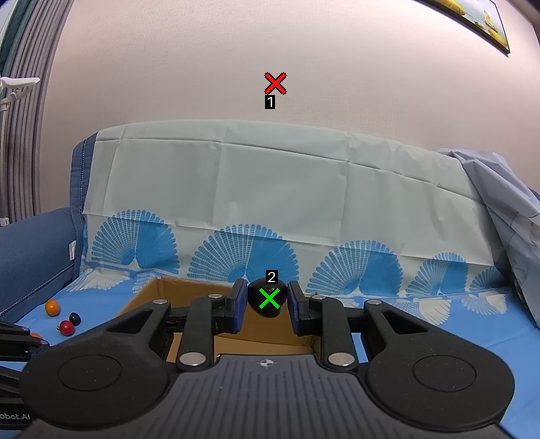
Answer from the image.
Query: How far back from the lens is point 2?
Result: 132 mm
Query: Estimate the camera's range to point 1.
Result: 711 mm
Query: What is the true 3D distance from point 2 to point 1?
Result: 759 mm
